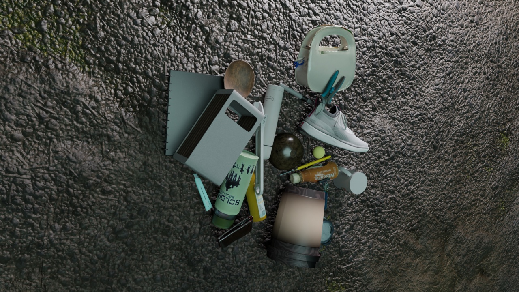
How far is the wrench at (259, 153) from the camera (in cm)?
108.8
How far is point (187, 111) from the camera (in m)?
1.030
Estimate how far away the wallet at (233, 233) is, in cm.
110.5
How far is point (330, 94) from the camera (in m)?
1.129
